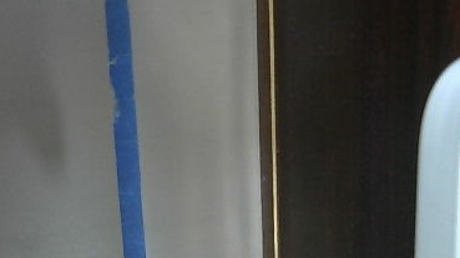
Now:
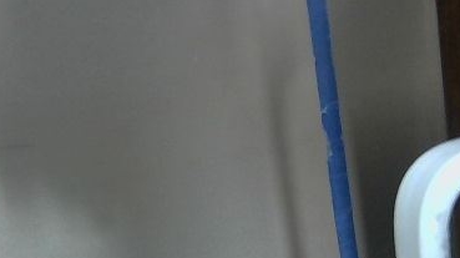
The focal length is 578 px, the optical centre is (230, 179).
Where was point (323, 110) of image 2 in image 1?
[112, 61]
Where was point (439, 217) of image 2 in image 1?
moved
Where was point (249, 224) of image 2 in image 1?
[6, 189]
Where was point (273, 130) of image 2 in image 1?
[45, 76]
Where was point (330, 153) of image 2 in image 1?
[118, 114]
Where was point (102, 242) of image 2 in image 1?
out of view
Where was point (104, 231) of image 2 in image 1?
out of view
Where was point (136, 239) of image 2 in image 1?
out of view
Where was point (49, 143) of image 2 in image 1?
out of view
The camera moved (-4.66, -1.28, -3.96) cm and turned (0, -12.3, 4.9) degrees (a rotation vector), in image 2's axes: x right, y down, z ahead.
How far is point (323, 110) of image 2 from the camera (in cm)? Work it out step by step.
Match in image 1: (112, 61)
Lens distortion: small
With the camera's turn undone = (112, 61) rotated by (0, 12.3, -4.9) degrees = (228, 69)
Disparity in x = 228 - 323 = -95 px
Pixels from centre = 228 - 230 = -2 px
Depth = (focal length × move right - pixels from centre × move ahead) / disparity = (578 × (-4.66) - (-2) × (-3.96)) / (-95) = (-2693.48 - 7.92) / (-95) = -2701.4 / (-95) = 28.4 cm
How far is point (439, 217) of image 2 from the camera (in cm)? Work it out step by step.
Match in image 1: it moved, so can't triangulate
Depth ≈ 16.3 cm
